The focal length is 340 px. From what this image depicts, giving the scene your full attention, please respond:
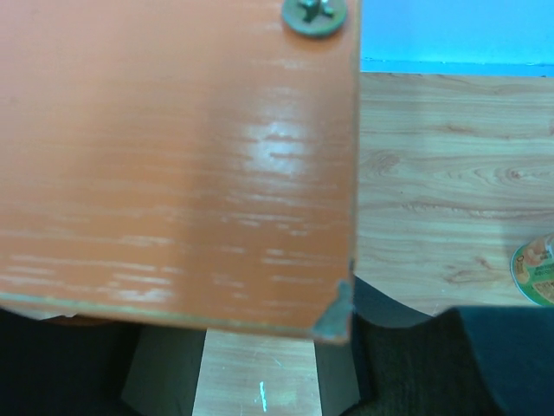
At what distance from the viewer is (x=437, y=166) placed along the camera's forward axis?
1.362 feet

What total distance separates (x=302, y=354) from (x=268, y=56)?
1.145 ft

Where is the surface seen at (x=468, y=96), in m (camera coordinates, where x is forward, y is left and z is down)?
(0.451, -0.263, -0.147)

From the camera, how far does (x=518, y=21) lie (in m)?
0.42

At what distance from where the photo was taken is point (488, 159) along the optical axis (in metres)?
0.42

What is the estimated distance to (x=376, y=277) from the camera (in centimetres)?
36.9

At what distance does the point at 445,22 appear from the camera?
430mm

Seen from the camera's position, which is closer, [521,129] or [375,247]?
[375,247]

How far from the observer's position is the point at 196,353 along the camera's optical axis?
0.382ft

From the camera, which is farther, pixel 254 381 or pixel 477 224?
pixel 477 224

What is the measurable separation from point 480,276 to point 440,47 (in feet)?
1.03

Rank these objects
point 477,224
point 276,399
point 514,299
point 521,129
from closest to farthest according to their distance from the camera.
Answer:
point 276,399 < point 514,299 < point 477,224 < point 521,129

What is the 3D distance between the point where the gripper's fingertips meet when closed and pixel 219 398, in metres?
0.26

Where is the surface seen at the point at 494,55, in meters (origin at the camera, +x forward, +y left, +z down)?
(0.466, -0.308, -0.210)

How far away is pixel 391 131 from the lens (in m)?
0.43

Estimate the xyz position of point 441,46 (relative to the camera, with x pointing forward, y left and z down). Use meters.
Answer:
(0.462, -0.232, -0.221)

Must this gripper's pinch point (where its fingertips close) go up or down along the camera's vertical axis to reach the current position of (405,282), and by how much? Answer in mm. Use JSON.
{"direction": "down", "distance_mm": 65}

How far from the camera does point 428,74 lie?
46.7cm

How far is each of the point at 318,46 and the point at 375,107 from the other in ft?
1.45

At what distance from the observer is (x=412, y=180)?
0.41m

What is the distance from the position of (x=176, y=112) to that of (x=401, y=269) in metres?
0.37

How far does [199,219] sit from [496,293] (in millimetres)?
416

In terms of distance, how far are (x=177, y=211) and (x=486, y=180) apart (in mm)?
457

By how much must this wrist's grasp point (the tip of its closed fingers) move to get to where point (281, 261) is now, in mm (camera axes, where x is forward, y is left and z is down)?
(-112, -7, -13)

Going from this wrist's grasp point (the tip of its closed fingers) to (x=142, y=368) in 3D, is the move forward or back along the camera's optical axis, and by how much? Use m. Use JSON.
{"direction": "back", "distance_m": 0.080}

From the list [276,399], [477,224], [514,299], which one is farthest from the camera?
[477,224]

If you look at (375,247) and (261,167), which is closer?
(261,167)
